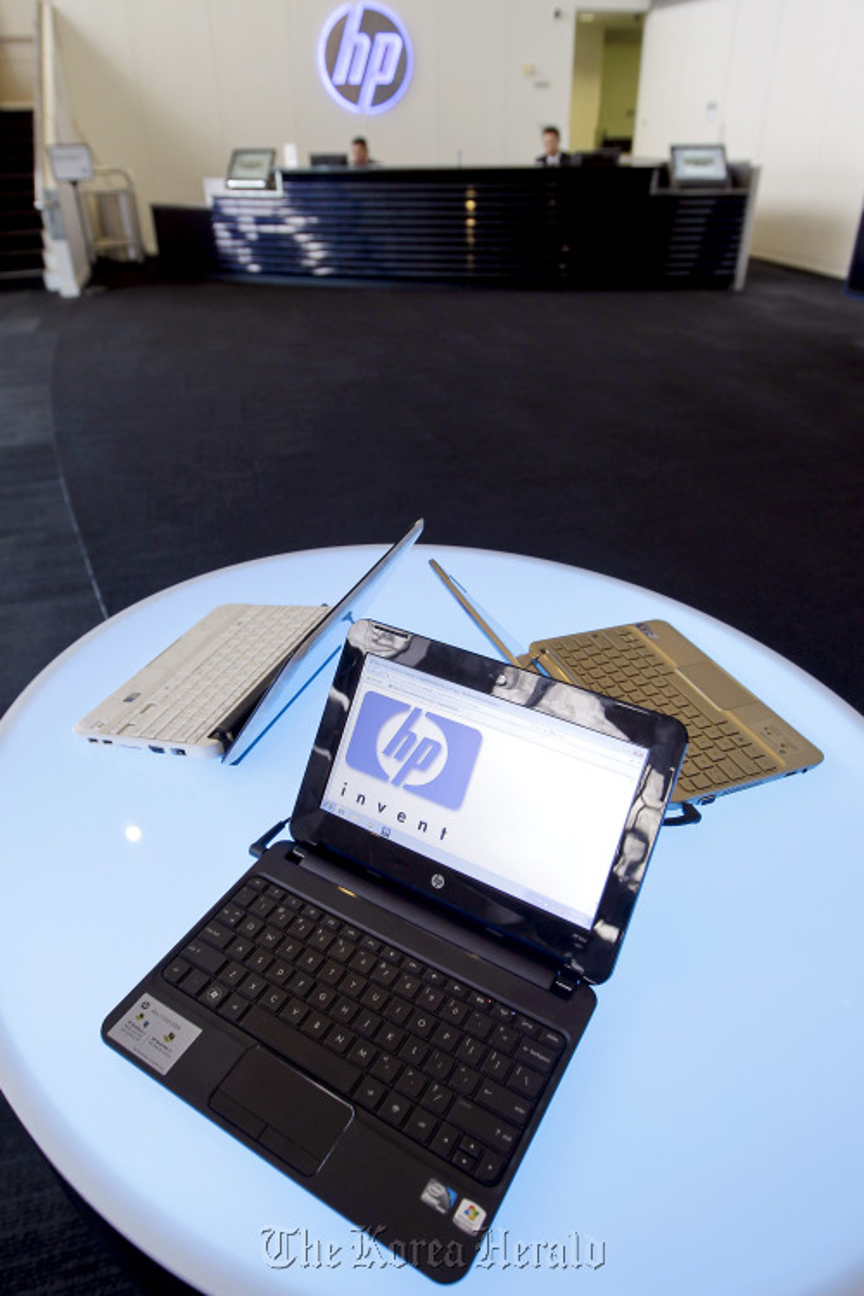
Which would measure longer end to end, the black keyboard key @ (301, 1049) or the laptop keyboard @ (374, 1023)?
The laptop keyboard

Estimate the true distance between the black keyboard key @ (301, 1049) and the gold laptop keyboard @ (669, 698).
17.1 inches

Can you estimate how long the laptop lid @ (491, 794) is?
9.3 inches

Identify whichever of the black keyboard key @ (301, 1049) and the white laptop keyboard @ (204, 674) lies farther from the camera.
The white laptop keyboard

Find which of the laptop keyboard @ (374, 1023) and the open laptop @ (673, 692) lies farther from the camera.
The open laptop

